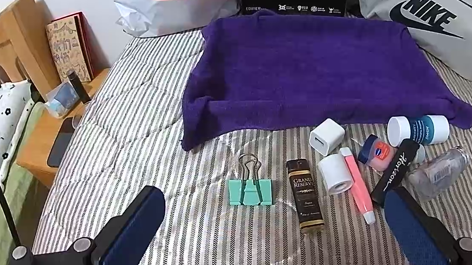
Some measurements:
If the mint binder clip slid steadily rightward across the picture while the white charger cube at column 326, row 136 stayed put, would their side-to-side gap shrink at first? Answer: Yes.
Suppose each object is pasted where the other one was. Is the pink tube now to the left or right of the mint binder clip? Answer: Left.
